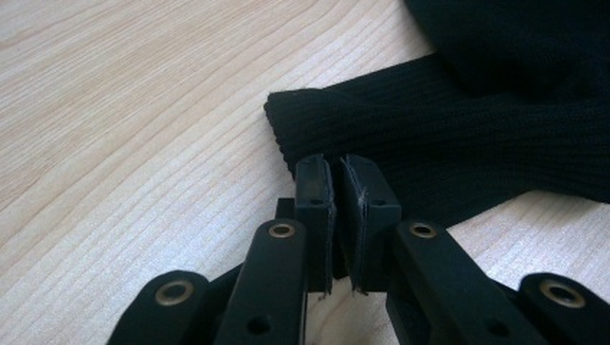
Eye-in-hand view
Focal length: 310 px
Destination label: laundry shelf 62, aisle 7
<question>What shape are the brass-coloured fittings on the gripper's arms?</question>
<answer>Round, like small rings</answer>
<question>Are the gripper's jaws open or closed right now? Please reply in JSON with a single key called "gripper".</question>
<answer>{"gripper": "closed"}</answer>
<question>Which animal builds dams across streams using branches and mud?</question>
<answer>The beaver</answer>
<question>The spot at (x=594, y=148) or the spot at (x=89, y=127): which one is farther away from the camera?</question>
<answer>The spot at (x=89, y=127).</answer>
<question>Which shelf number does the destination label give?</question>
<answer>Shelf 62</answer>
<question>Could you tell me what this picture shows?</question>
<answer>A black gripper reaches toward a dark ribbed knitted fabric lying on a pale wood-grain surface.</answer>
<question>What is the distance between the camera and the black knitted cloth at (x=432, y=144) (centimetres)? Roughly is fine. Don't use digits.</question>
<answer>Eleven centimetres.</answer>
